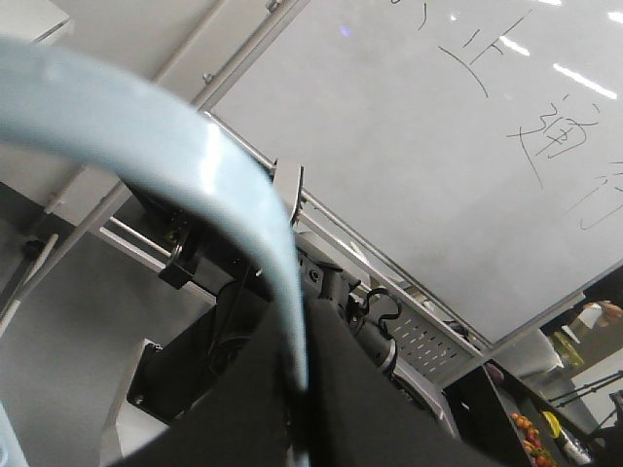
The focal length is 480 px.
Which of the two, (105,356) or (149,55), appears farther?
(105,356)

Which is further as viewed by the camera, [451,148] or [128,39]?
[128,39]

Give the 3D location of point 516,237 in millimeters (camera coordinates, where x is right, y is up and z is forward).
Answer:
(588, -73, 1319)

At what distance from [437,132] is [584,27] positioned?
371 millimetres

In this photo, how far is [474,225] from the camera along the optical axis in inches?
50.69

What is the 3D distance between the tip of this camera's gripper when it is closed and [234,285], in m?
0.26

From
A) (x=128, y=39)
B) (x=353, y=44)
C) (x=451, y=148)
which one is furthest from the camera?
(x=128, y=39)

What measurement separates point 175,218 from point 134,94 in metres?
0.35

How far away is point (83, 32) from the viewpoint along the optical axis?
4.228 feet

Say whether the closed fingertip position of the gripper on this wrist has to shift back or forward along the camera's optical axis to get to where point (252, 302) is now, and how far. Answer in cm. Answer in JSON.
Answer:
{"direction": "forward", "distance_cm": 25.2}

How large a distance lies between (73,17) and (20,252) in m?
0.73

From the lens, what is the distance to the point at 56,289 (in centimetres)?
156.7

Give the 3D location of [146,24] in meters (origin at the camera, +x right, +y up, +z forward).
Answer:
(-0.411, 0.497, 1.288)

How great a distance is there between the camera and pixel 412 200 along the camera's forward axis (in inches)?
48.55

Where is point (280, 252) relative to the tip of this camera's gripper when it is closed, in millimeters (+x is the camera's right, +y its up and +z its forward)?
(-4, 23, -37)

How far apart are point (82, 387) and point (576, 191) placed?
1.47m

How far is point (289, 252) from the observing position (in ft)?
0.29

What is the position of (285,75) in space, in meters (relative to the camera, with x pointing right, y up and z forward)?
(-0.033, 0.297, 1.051)

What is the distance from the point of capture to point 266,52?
1024 mm

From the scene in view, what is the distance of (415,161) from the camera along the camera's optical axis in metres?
1.18

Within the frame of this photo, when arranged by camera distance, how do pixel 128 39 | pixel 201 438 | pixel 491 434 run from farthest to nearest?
1. pixel 491 434
2. pixel 128 39
3. pixel 201 438

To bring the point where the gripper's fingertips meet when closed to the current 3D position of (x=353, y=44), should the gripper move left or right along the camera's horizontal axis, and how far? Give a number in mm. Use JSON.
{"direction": "right", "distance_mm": 113}

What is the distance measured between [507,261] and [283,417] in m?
1.42

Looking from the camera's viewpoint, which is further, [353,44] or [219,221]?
[353,44]

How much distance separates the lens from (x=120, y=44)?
1.31 m

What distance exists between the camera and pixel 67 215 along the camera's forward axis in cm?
161.1

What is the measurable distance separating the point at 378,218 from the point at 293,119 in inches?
13.88
